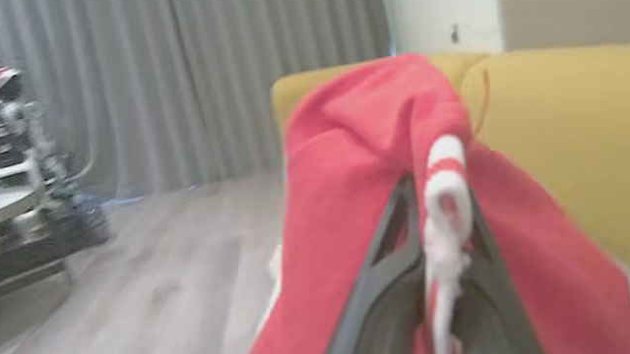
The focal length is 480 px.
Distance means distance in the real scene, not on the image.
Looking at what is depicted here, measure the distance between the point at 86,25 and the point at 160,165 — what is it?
1.048 m

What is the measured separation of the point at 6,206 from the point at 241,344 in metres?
1.009

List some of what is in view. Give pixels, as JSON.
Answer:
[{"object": "garment", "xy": [348, 167]}]

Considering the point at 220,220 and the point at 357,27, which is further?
the point at 357,27

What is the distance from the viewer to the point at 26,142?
8.641ft

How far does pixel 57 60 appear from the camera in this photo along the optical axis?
3561 millimetres

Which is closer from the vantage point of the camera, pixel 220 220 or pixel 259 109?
pixel 220 220

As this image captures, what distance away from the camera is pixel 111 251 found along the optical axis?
2.699 meters

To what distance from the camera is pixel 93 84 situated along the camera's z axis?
3.601 m

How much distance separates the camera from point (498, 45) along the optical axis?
1.774 metres

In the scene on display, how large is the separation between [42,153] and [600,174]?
2.665 metres

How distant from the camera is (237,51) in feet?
11.831

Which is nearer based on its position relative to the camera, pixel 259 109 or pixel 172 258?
pixel 172 258

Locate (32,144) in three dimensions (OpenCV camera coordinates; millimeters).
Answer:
(-1353, -169, 2679)

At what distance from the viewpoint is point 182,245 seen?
99.21 inches

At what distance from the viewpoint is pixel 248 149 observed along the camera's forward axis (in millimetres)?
3760

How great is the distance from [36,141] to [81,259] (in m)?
0.626

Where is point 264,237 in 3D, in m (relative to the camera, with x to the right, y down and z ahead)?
(-0.220, 0.276, 2.350)
